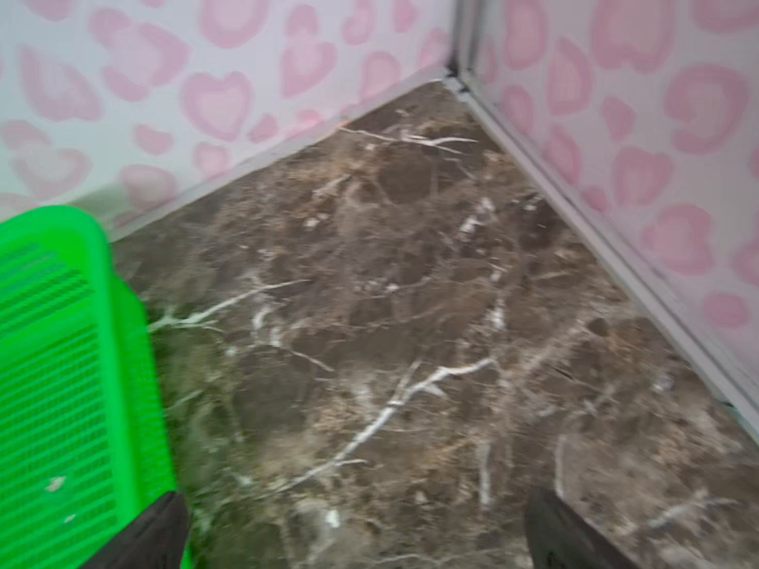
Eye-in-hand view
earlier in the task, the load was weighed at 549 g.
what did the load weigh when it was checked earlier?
it weighed 549 g.

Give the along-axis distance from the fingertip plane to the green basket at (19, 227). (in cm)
23.3 cm.

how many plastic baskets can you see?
there's just one plastic basket in view.

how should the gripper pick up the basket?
grip it gently by the rim and lift it slowly, keeping it level so nothing inside tips out.

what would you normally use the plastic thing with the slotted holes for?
it's normally used for holding, storing or carrying things.

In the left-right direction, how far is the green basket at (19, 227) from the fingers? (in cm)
Left by 27.8 cm.

